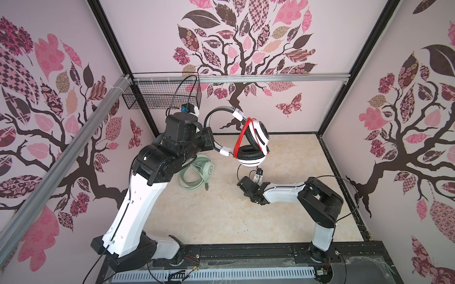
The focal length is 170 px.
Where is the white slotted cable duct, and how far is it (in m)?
(309, 272), 0.720 m
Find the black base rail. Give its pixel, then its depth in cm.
(238, 257), 76.4 cm
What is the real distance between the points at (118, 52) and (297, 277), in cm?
127.7
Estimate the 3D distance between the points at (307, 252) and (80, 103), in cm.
109.8
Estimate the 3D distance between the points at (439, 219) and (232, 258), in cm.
75.2
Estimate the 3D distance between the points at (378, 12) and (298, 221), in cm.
100.2
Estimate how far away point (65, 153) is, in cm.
56.1
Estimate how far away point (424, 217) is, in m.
0.613
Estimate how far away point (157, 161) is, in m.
0.357
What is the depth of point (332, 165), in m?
1.124
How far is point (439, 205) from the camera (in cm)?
56.8
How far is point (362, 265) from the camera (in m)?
0.733
